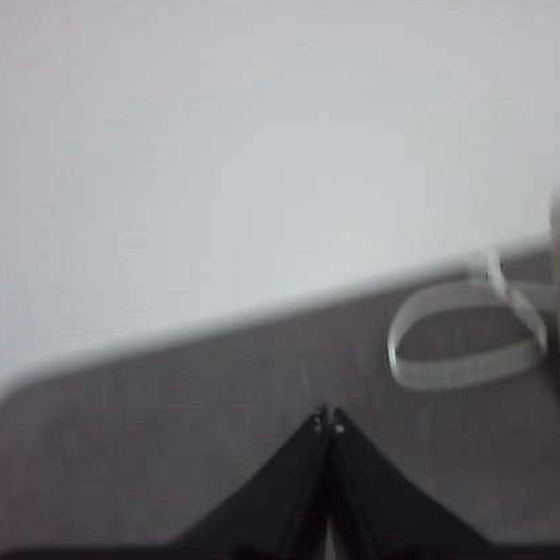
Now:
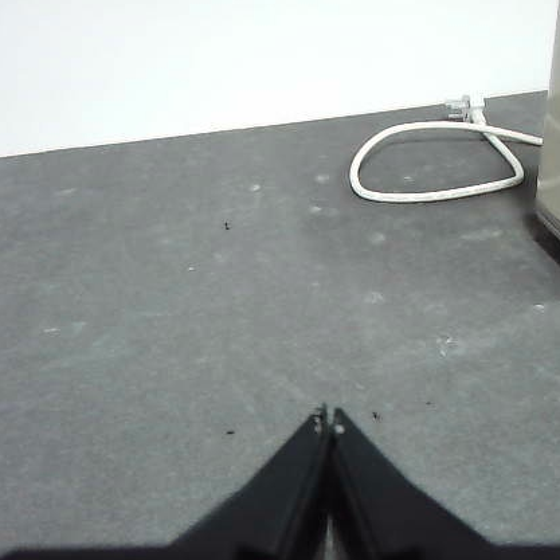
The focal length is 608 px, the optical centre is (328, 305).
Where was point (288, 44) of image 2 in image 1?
[317, 229]
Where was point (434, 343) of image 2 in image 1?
hidden
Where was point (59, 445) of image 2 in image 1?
out of view
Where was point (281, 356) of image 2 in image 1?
out of view
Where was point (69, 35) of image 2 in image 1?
[131, 251]
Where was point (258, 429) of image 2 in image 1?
out of view
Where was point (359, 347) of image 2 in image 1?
hidden
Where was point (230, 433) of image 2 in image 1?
out of view
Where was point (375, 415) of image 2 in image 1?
out of view
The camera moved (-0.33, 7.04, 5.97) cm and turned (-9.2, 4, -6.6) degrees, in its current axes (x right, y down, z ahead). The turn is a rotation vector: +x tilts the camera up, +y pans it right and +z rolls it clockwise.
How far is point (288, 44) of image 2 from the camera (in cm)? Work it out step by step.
Match in image 1: (317, 229)
Lens distortion: small
Without the rotation = (317, 229) rotated by (9.2, -4, 6.6) degrees = (288, 123)
Parallax in y = 123 - 44 = 79 px
Pixels from centre = 123 - 305 = -182 px
Depth = (focal length × move down - pixels from centre × move ahead) / parallax = (608 × 7.04 - (-182) × 5.97) / 79 = (4280.32 - (-1086.54)) / 79 = 5366.86 / 79 = 67.9 cm
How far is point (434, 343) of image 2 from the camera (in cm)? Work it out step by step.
Match in image 1: hidden, so can't triangulate
Estimated depth ≈ 35.0 cm
